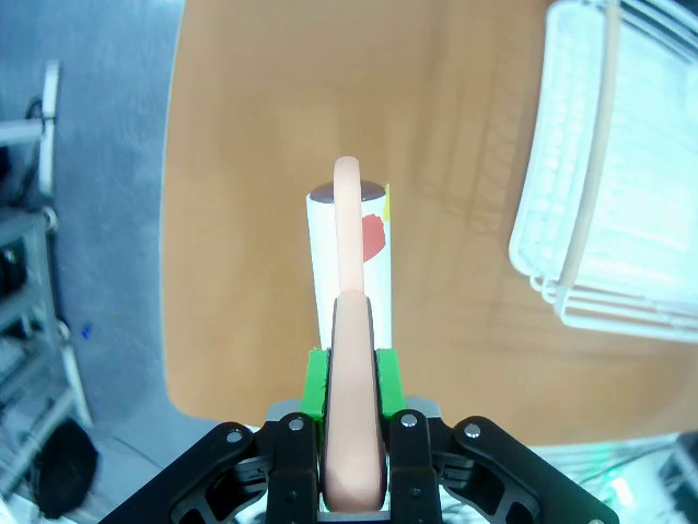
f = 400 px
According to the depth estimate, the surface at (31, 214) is 1.080 m from the camera.
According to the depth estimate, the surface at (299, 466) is 0.088 m from the camera.
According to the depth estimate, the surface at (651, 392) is 0.503 m from the camera.
